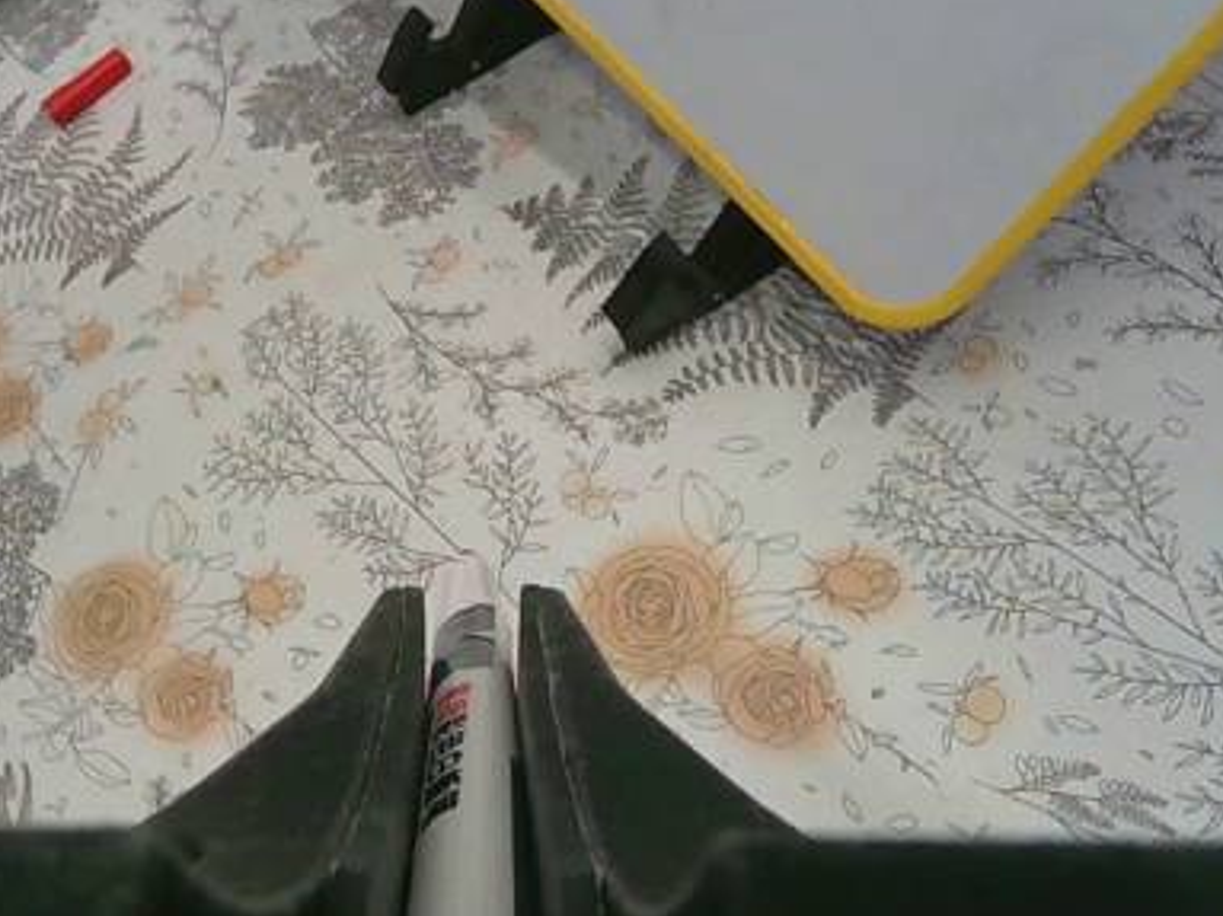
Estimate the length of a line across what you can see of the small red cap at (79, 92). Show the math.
Physical size ≈ 4.2 cm
Endpoints: (49, 117), (126, 55)
Apparent size = √((126 − 49)² + (117 − 55)²) = 99 px
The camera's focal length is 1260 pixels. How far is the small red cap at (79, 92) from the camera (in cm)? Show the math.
Distance = focal length × physical size ÷ apparent size = 1260 × 4.2 ÷ 99 = 53.5 cm
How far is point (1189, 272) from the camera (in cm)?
36.2
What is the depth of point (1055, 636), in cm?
32.0
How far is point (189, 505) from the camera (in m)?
0.410
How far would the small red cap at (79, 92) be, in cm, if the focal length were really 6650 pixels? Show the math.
Distance = focal length × physical size ÷ apparent size = 6650 × 4.2 ÷ 99 = 282.1 cm
